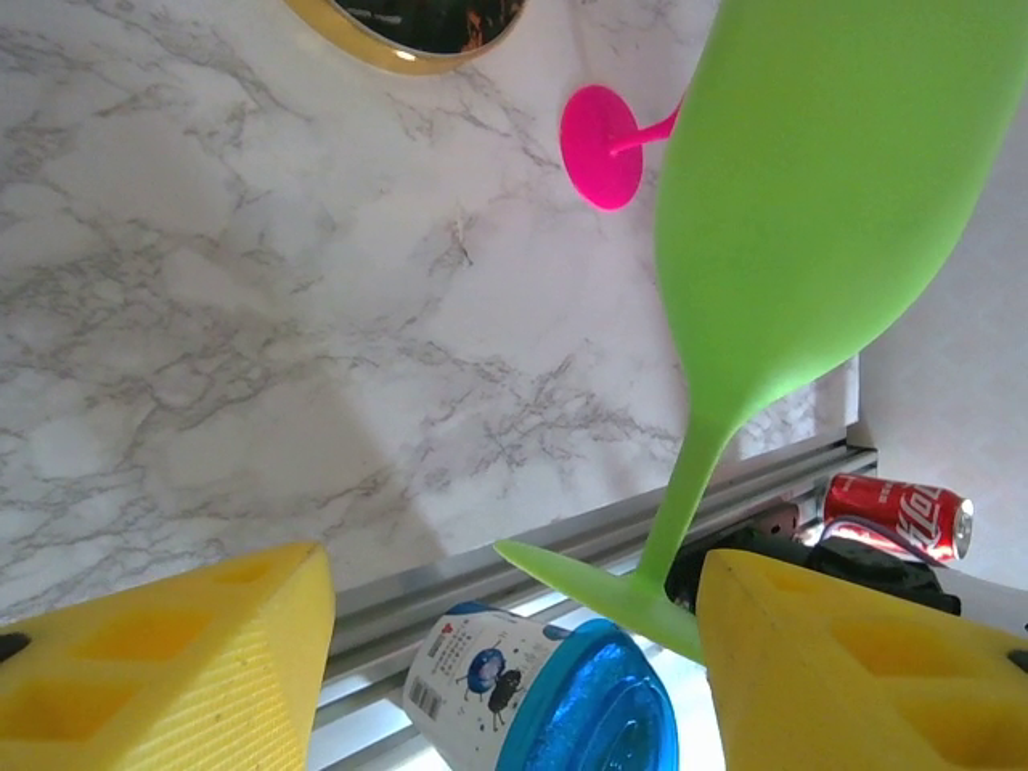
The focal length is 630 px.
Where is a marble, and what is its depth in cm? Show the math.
Position in the image: (315, 296)
Endpoints: (358, 63), (358, 585)
Size in the image = 585 − 63 = 522 px
Actual size ≈ 23.7 cm
Distance from the camera = focal length × actual size ÷ size in the image = 630 × 23.7 ÷ 522 = 28.6 cm
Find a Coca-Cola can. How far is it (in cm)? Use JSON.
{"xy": [929, 518], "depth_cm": 53.9}
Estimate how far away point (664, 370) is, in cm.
43.8
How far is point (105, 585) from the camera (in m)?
0.23
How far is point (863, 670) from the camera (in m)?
0.06
